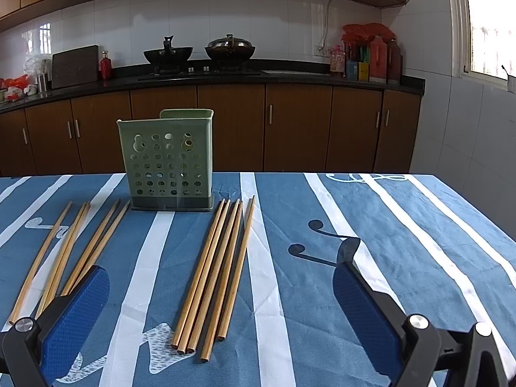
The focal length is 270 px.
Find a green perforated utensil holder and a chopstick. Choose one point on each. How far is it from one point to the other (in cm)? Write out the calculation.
Green perforated utensil holder: at (167, 152), depth ≈ 36.5 cm
Chopstick: at (56, 227), depth ≈ 35.4 cm
Offset in the image plane ≈ 21.0 cm
Depth offset = 36.5 - 35.4 = 1.1 cm
Total distance = √(offset in the image plane² + depth offset²) = √(21.0² + 1.1²) = 21.0 cm
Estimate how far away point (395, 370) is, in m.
0.053
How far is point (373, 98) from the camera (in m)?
1.442
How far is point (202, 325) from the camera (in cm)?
22.3
